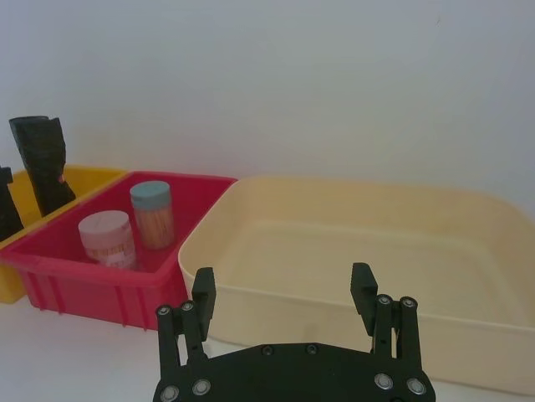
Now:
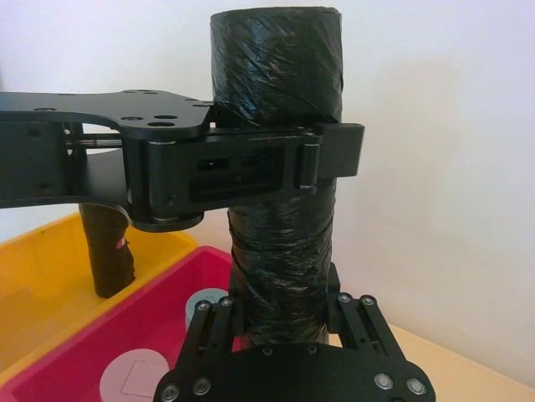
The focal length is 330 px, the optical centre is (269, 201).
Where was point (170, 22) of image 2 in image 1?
out of view
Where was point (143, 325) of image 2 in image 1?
hidden
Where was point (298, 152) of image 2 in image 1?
moved
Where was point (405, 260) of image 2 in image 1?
[285, 136]
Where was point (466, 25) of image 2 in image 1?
out of view
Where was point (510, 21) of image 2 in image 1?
out of view
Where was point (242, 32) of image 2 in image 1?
out of view
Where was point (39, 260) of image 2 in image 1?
out of view
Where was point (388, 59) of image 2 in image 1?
out of view
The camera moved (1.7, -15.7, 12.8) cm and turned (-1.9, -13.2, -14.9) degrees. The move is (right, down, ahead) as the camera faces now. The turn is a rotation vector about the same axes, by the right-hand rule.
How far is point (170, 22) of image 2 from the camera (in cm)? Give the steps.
Match in image 1: out of view, so can't triangulate
Depth by eye ≈ 38.5 cm
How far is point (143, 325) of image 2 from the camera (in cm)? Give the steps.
Match in image 1: hidden, so can't triangulate
Depth by eye ≈ 35.8 cm
